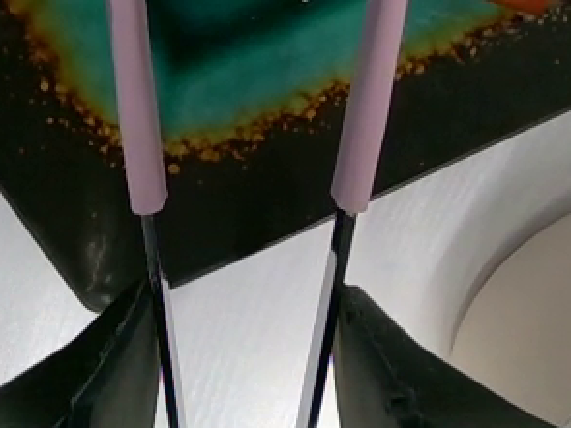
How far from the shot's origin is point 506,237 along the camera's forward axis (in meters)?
0.225

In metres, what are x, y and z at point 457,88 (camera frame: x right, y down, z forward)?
(0.039, -0.029, 0.172)

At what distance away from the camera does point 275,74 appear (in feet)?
0.554

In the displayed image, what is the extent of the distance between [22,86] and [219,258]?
2.31 inches

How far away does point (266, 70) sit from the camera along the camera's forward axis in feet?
0.553

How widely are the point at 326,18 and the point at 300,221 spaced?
0.046m

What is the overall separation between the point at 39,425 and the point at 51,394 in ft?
0.034

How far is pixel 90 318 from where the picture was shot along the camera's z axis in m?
0.211

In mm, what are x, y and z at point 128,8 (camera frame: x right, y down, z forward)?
(-26, -35, 126)

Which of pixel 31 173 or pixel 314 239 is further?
pixel 314 239

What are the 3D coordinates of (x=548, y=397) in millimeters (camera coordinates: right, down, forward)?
(67, 47, 193)

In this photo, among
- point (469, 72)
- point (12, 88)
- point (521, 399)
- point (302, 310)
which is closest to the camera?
point (12, 88)

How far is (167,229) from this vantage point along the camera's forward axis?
0.174 metres

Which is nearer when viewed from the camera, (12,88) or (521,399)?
(12,88)

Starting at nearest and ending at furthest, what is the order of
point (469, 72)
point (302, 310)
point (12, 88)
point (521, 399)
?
point (12, 88) → point (469, 72) → point (521, 399) → point (302, 310)

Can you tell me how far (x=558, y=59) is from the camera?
0.172m

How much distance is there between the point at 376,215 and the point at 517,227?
45 mm

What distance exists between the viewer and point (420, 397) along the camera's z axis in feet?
0.297

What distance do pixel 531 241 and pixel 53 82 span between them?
145mm

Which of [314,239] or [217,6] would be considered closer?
[217,6]

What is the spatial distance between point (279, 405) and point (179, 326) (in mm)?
48

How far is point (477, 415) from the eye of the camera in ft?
0.280

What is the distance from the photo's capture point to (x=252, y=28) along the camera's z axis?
0.166 metres
